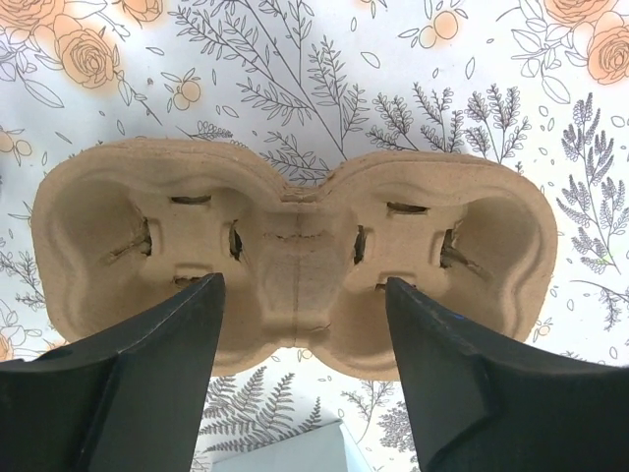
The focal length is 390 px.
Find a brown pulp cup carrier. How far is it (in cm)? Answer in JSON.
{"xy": [136, 216], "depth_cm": 16.5}
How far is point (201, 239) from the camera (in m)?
0.169
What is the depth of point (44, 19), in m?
0.184
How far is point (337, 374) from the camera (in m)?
0.266
